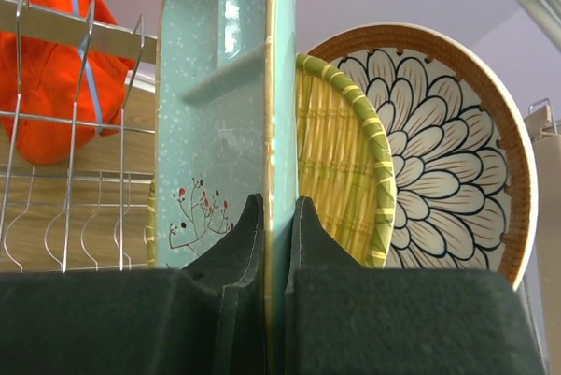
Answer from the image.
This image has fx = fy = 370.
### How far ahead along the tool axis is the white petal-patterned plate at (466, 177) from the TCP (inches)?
1.3

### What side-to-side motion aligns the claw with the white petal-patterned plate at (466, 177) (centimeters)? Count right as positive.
9.4

